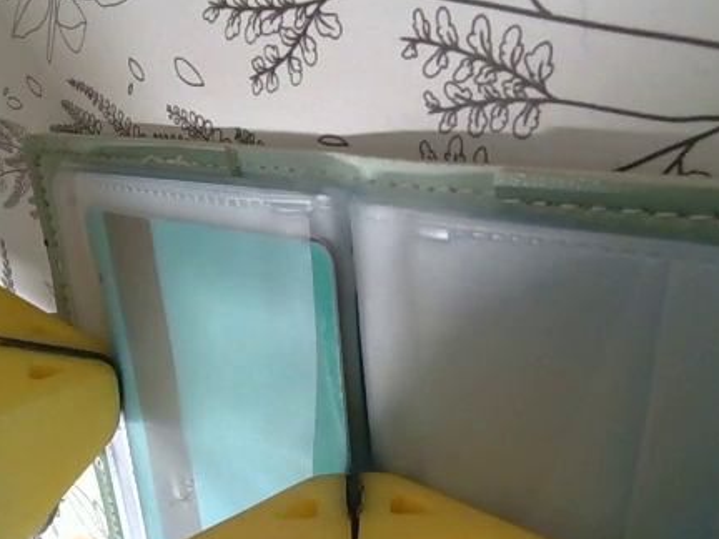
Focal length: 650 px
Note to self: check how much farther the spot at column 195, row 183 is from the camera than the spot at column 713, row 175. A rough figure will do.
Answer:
34 millimetres
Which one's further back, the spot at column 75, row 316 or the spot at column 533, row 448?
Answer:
the spot at column 75, row 316
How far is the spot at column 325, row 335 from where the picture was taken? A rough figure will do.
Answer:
89 millimetres
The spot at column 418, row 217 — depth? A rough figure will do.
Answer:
76 millimetres
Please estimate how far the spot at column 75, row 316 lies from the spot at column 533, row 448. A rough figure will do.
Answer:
97 millimetres
